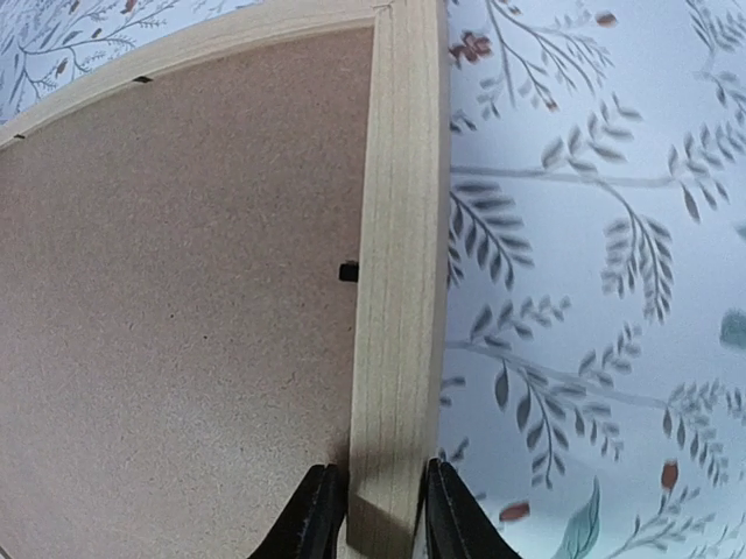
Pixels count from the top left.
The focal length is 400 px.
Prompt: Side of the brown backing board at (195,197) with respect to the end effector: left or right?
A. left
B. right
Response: A

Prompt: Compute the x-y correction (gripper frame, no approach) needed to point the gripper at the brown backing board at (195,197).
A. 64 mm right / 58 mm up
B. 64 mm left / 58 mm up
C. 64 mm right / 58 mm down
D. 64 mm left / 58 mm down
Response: B

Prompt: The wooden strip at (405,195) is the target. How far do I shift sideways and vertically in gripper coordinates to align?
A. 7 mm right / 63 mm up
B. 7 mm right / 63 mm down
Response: A

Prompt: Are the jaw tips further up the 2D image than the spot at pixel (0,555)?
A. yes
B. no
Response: A

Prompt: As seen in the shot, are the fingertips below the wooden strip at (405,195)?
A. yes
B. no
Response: A

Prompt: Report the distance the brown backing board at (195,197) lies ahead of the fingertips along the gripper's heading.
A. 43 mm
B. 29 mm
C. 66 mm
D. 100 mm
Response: C

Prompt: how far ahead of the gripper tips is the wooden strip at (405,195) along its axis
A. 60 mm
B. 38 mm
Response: B

